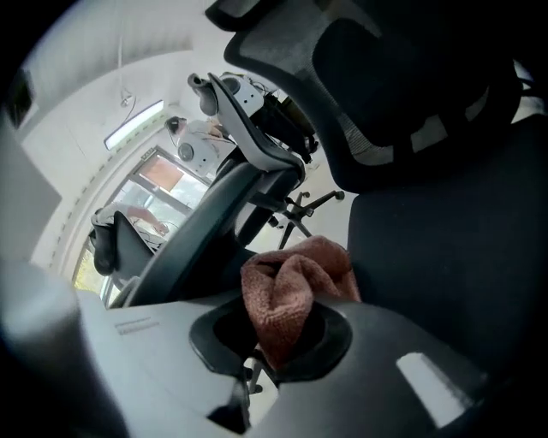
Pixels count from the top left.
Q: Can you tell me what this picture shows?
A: A tilted wide-angle view of a room with dark office chairs, a gripper holding a crumpled cloth in the foreground, and white robot-like equipment and a bright window behind.
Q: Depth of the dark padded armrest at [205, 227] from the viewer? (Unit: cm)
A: ~8 cm
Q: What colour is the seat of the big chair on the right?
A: Black or very dark
